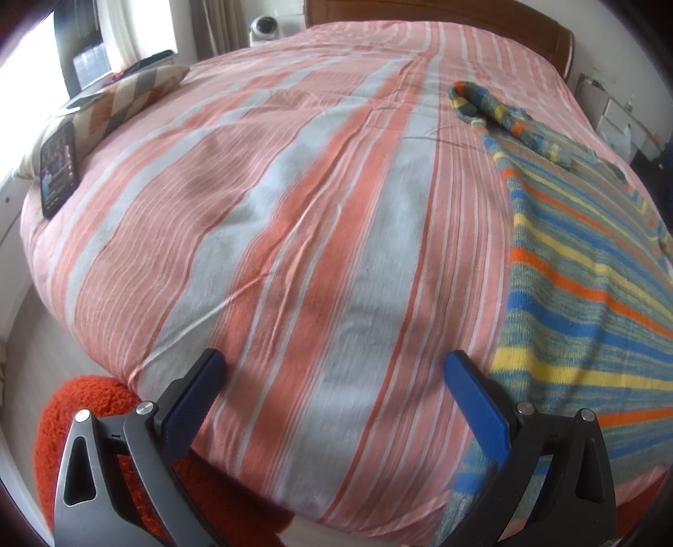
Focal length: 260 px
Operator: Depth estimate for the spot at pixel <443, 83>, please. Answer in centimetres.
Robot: 32.4 centimetres
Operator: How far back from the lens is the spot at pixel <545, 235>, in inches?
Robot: 4.9 inches
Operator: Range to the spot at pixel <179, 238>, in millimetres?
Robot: 127 millimetres
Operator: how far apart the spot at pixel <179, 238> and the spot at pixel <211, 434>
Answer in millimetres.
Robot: 104 millimetres
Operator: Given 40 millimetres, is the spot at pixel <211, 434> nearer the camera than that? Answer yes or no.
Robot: no
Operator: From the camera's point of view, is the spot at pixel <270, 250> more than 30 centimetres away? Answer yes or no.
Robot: no
